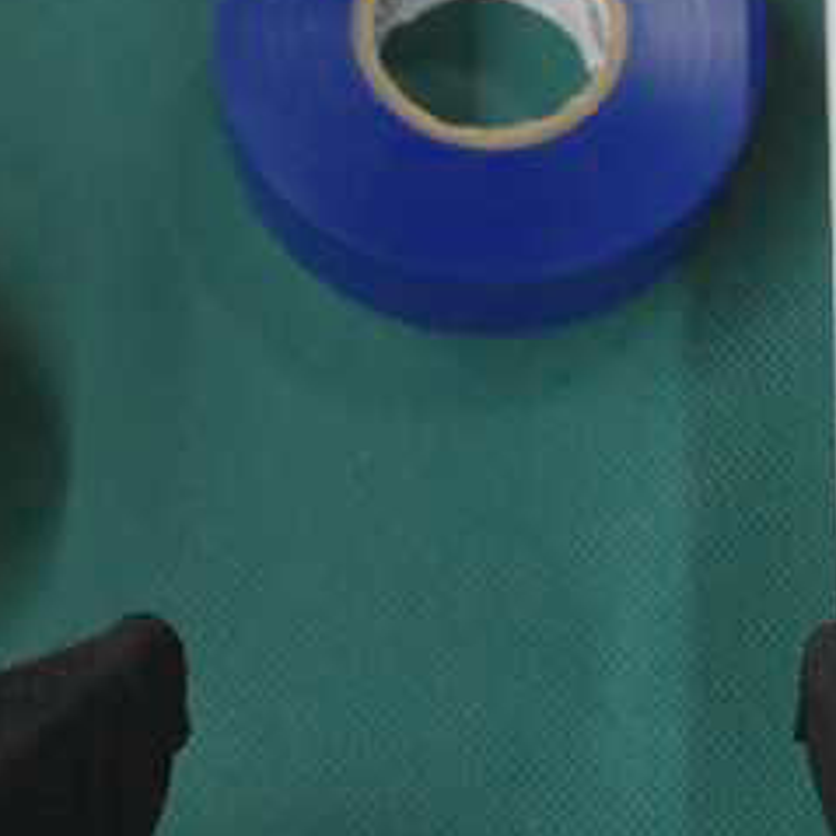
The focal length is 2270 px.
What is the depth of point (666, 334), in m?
0.313
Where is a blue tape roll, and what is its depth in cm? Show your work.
Pixel: (445, 232)
Endpoints: (218, 61), (760, 61)
Size in the image = 760 - 218 = 542 px
Real size ≈ 7.2 cm
Depth = focal length * real size / size in the image = 2270 * 7.2 / 542 = 30.2 cm
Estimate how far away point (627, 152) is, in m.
0.300
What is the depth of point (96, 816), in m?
0.138
